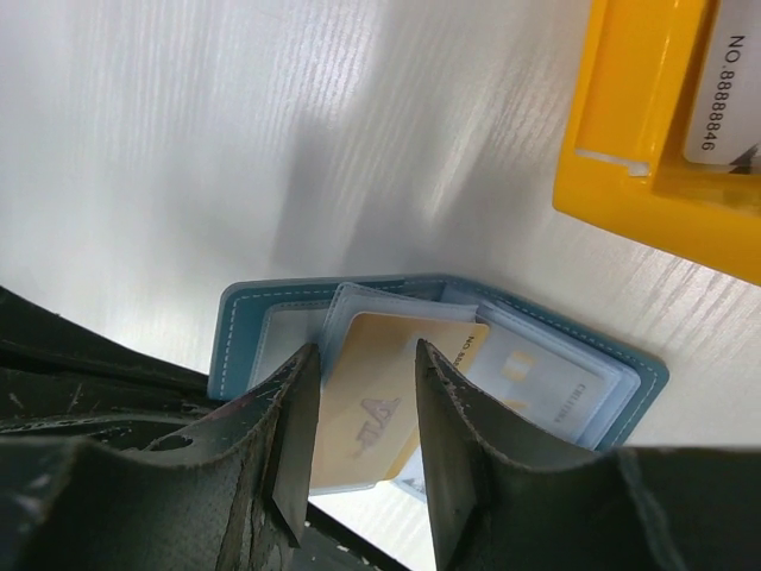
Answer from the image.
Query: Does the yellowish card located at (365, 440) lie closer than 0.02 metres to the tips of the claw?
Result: nope
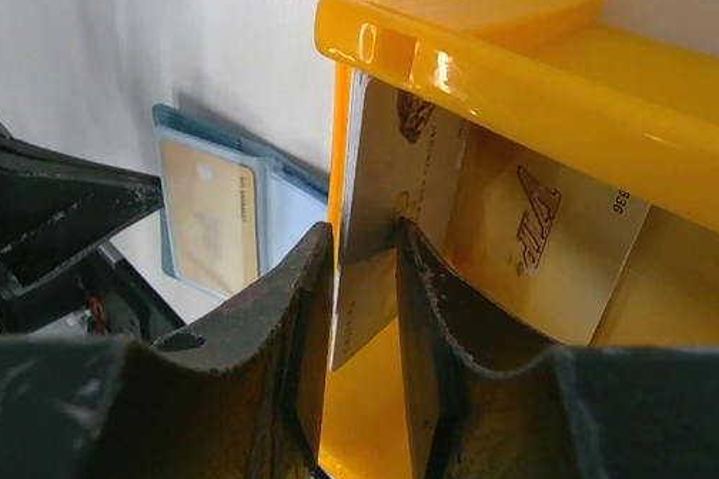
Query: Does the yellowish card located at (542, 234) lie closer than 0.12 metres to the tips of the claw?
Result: yep
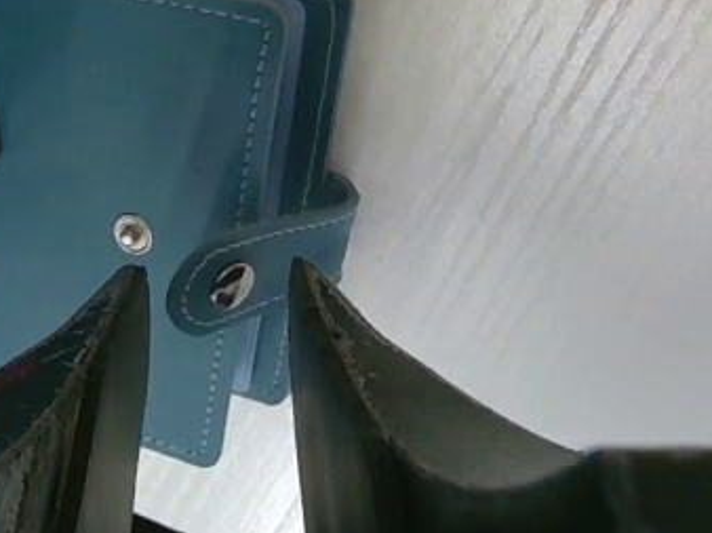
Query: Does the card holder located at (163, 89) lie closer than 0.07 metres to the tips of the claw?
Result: yep
